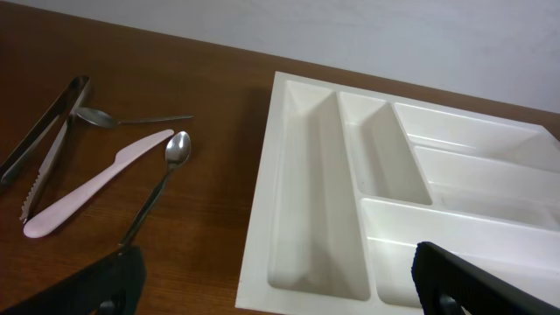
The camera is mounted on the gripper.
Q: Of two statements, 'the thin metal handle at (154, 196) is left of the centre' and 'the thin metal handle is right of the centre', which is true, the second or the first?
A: the first
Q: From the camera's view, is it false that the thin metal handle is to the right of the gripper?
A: yes
